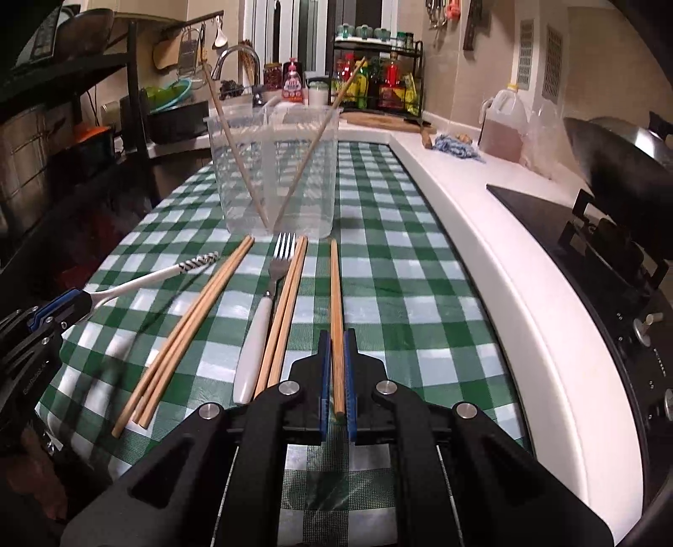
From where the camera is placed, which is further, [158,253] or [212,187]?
[212,187]

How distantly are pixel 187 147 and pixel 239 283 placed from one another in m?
0.70

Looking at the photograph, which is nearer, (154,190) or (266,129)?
(266,129)

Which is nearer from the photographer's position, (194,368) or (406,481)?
(406,481)

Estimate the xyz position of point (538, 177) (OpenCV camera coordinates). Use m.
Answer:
(0.575, -0.279, 0.527)

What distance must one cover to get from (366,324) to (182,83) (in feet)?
4.36

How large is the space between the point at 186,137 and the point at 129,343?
0.71m

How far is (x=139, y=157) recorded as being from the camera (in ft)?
2.04

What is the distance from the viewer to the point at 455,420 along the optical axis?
6.2 cm

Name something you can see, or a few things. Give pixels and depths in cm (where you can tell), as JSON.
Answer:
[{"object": "single chopstick", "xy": [335, 295]}, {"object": "checked tablecloth", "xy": [390, 295], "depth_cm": 24.3}, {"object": "tub", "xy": [278, 168], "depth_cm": 26.1}, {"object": "spoon", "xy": [155, 277]}, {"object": "white-handled fork", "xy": [263, 324], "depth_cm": 20.3}]

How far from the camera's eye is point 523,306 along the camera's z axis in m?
0.16

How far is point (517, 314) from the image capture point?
0.535ft

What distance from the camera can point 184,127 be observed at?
587mm

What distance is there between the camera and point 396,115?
2.950 feet

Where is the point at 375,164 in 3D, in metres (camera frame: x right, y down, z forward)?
(0.091, -0.258, 0.557)

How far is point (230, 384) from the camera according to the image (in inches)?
6.62

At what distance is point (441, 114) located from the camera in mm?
762

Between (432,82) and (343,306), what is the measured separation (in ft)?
3.43
